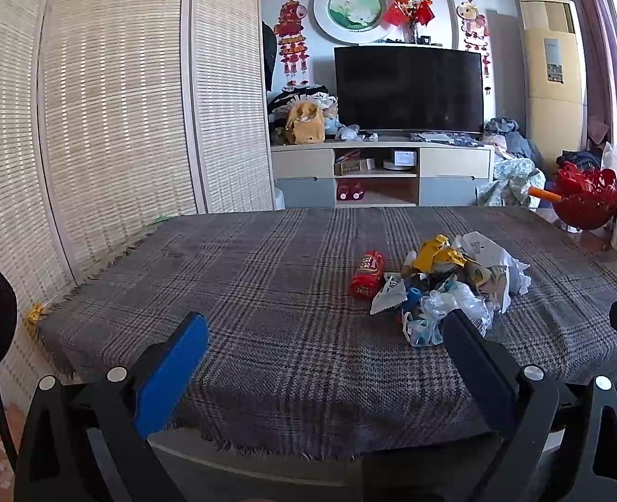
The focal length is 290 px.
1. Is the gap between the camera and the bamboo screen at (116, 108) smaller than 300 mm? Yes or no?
No
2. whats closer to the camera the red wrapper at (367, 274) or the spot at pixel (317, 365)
The spot at pixel (317, 365)
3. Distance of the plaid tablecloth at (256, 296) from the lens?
389 mm
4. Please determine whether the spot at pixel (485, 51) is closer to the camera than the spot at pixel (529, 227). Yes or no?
No
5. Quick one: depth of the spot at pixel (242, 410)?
255 mm
